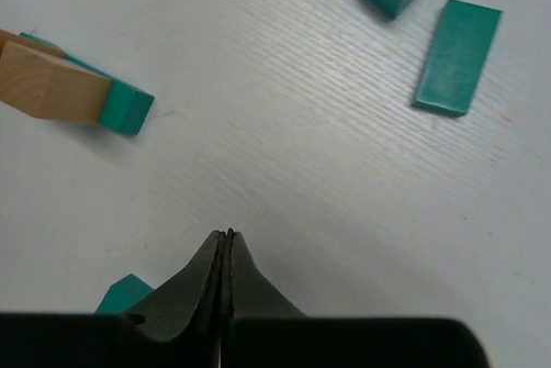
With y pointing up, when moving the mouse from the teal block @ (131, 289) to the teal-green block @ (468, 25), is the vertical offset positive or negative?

Positive.

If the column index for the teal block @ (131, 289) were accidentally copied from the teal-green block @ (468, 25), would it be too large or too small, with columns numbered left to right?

Too large.

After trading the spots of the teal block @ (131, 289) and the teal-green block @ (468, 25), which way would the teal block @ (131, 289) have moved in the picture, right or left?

Right.

